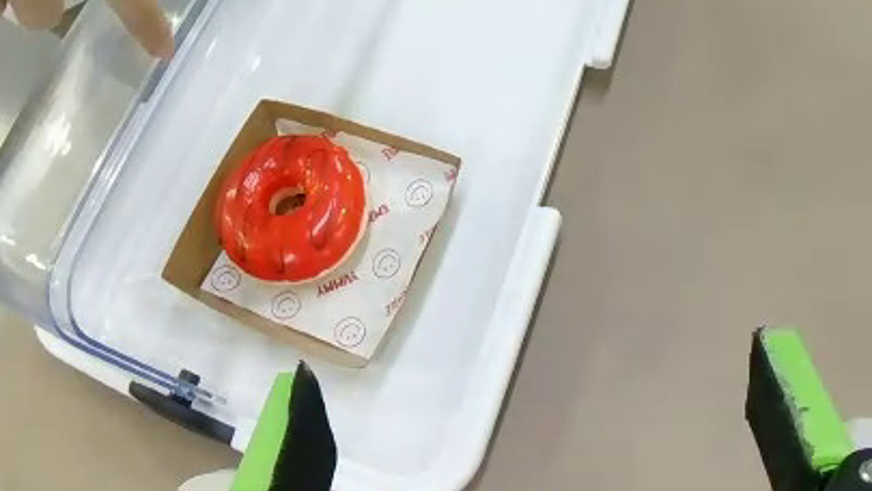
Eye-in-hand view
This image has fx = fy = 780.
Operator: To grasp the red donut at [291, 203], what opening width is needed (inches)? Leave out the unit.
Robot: 3.3
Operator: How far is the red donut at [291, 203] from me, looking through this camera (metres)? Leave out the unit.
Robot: 0.420
